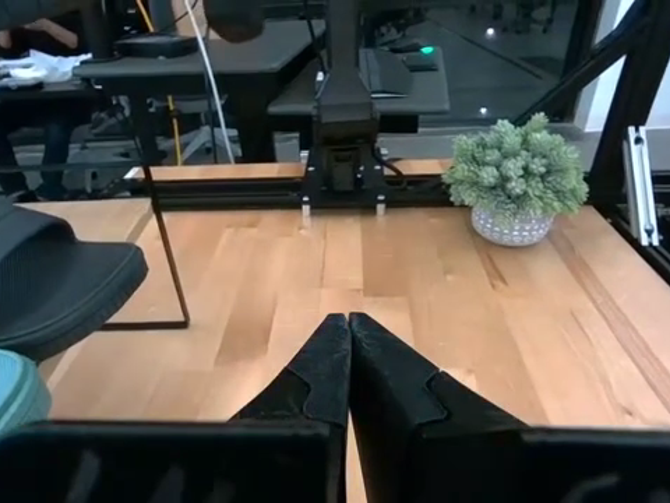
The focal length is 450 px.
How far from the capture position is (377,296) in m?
0.49

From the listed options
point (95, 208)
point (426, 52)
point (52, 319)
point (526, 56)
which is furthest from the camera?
point (526, 56)

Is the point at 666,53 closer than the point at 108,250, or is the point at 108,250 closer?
the point at 108,250

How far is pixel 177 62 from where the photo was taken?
931 millimetres

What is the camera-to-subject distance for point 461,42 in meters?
3.24

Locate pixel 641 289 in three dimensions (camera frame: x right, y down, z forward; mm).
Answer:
(326, 41, 499)

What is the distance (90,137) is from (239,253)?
223.4 centimetres

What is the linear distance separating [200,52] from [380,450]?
1.05m

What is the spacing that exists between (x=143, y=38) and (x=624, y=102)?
3.071ft

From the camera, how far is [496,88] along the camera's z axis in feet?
10.91

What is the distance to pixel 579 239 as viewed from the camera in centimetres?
58.4

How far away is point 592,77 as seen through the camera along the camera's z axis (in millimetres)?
563

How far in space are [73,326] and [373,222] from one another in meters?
0.46

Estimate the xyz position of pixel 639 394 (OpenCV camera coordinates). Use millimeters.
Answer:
(250, 118, 383)

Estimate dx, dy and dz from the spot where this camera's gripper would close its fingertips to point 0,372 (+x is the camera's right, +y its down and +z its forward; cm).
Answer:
(-14.2, 3.0, 6.8)

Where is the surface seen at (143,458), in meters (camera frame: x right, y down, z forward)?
(-0.015, 0.016, 0.033)

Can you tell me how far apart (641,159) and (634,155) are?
10 mm

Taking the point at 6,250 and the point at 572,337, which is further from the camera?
the point at 572,337

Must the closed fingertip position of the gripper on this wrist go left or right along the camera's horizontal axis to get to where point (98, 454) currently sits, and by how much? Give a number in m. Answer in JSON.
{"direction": "left", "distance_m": 0.021}

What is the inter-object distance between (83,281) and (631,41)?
0.62 m

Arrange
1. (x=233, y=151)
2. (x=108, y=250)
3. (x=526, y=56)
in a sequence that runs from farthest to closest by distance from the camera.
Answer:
(x=526, y=56), (x=233, y=151), (x=108, y=250)

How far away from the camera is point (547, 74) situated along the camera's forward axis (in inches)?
128.96

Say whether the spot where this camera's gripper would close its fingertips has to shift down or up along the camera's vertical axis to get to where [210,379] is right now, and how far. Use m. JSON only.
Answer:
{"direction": "down", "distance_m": 0.095}

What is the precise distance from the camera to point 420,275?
0.53 metres

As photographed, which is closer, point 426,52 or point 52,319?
point 52,319

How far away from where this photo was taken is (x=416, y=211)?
2.138 feet

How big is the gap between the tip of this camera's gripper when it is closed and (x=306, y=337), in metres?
0.34
